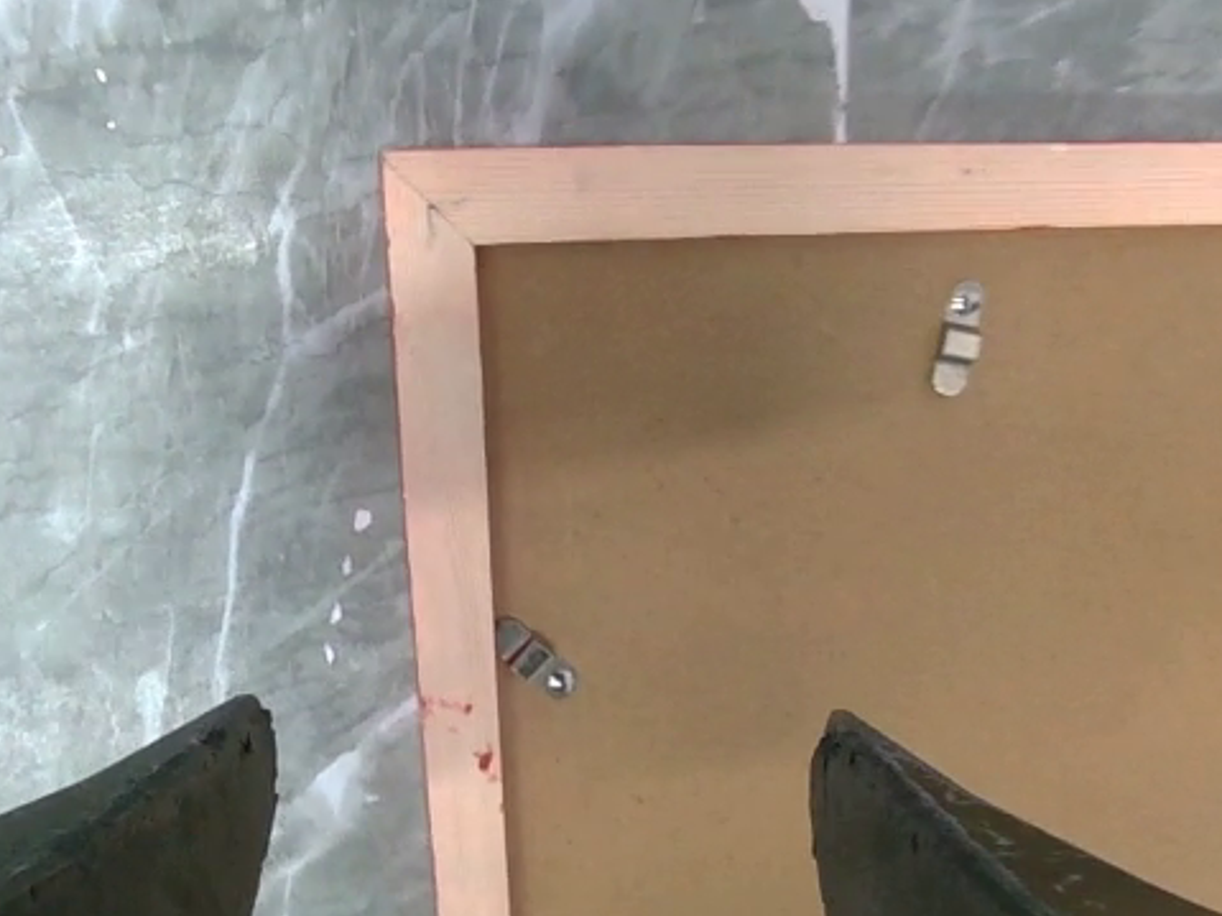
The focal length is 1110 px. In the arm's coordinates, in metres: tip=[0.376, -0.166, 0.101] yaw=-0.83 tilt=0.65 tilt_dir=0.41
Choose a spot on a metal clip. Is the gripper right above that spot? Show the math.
Metal clip: pixel (526, 654)
Where the gripper would land: (471, 583)
Offset right in the image: about 0.011 m
Offset up in the image: about -0.016 m
Image right, in the arm's axes = (cos(yaw), sin(yaw)) = (cos(-0.83), sin(-0.83)) = (0.675, -0.738)
Image up, in the arm's axes = (-sin(yaw), cos(yaw)) = (0.738, 0.675)
Move = offset right * image right + offset up * image up = 0.011 * (0.675, -0.738) + (-0.016) * (0.738, 0.675) = (-0.004, -0.019) m
New position = tip + move = (0.376, -0.166) + (-0.004, -0.019) = (0.372, -0.185) m
Length of the move = sqrt((-0.004)^2 + (-0.019)^2) = 0.019 m
Lined up (within 0.02 m)? 0.019 < 0.02, so yes
